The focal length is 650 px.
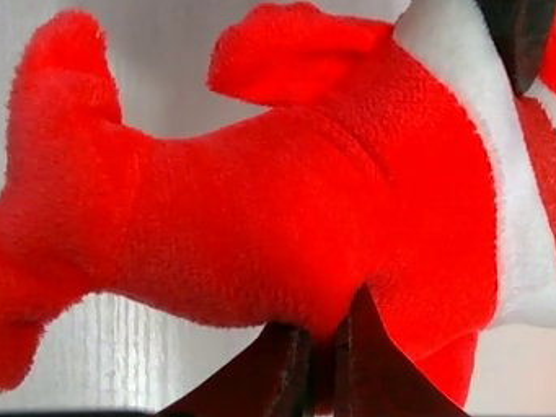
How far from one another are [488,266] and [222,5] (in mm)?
202

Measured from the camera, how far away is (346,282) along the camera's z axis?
0.404ft

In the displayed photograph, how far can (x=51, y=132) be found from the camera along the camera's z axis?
0.11m

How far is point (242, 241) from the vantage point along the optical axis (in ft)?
0.38

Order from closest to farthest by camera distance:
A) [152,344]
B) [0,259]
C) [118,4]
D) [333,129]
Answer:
[0,259] → [333,129] → [118,4] → [152,344]

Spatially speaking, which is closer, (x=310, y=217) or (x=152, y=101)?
(x=310, y=217)

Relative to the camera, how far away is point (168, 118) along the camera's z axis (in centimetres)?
30.1

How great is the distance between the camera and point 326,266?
12.0 cm

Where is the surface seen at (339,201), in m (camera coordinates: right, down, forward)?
(0.012, -0.001, 0.125)

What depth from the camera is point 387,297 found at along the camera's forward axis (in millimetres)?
138

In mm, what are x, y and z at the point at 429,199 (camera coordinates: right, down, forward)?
(34, -2, 141)

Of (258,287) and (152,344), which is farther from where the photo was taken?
(152,344)

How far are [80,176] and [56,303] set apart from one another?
2.2cm

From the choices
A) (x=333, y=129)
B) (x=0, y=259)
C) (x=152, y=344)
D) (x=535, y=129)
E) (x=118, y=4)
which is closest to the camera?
(x=0, y=259)

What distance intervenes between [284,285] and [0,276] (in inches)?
1.81

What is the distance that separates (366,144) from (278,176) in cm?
2.4

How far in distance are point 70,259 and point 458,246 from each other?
8.4cm

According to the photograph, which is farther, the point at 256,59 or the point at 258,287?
the point at 256,59

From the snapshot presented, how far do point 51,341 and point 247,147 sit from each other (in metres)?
0.20

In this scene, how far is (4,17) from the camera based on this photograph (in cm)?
27.2

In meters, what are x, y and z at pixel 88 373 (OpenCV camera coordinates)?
(-0.084, 0.074, 0.299)

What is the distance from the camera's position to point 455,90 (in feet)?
0.47

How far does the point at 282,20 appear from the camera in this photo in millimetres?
145
